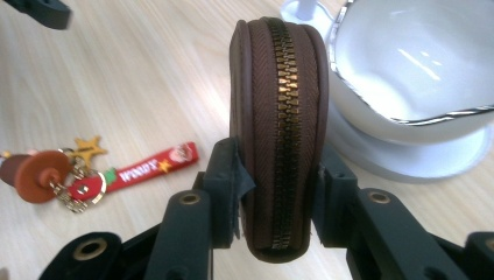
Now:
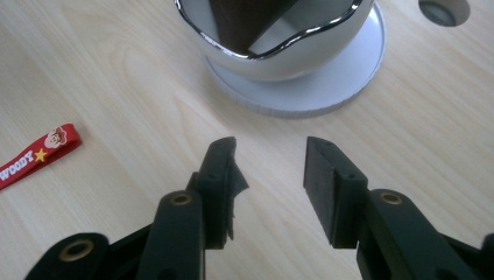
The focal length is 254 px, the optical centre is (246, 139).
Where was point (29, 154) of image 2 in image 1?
[153, 162]
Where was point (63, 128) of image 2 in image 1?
[188, 145]
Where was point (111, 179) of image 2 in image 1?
hidden
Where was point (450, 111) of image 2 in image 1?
out of view
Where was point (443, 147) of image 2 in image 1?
out of view
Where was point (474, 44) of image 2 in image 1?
out of view
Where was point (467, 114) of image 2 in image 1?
out of view
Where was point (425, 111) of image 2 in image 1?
out of view
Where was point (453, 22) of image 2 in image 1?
out of view
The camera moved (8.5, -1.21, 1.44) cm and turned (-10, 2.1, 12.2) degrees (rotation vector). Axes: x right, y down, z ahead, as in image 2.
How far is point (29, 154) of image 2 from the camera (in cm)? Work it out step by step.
Match in image 1: (153, 162)
Lens distortion: small
Corrected for the turn = (153, 162) rotated by (10, -2.1, -12.2) degrees = (145, 138)
Disparity in x = 145 - 29 = 116 px
Pixels from centre = 145 - 246 = -101 px
Depth = (focal length * move right - pixels from centre * move ahead) / disparity = (254 * 8.5 - (-101) * 1.44) / 116 = (2159 - (-145.44)) / 116 = 2304.44 / 116 = 19.9 cm
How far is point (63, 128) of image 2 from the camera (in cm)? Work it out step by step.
Match in image 1: (188, 145)
Lens distortion: small
Corrected for the turn = (188, 145) rotated by (10, -2.1, -12.2) degrees = (176, 114)
Disparity in x = 176 - 63 = 113 px
Pixels from centre = 176 - 246 = -70 px
Depth = (focal length * move right - pixels from centre * move ahead) / disparity = (254 * 8.5 - (-70) * 1.44) / 113 = (2159 - (-100.8)) / 113 = 2259.8 / 113 = 20.0 cm
